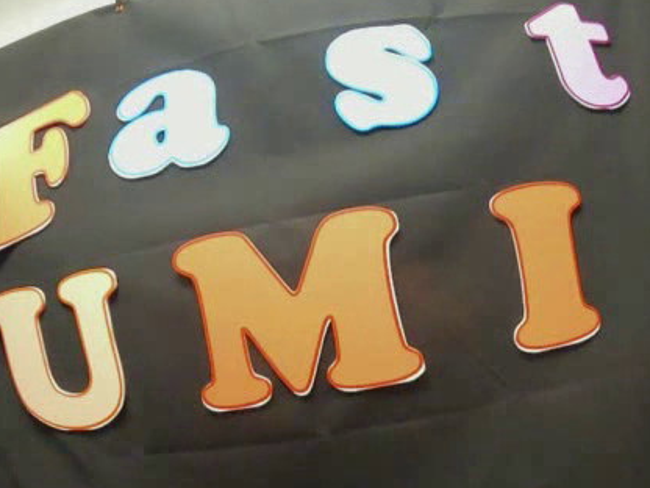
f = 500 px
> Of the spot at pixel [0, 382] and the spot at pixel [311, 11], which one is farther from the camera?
spot at pixel [311, 11]
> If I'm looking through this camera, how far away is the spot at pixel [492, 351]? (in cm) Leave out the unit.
79
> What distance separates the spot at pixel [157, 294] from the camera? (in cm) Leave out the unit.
82
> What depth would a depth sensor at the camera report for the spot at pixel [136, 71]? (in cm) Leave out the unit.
94
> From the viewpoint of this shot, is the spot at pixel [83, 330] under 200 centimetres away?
yes
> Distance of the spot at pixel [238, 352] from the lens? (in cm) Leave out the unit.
80
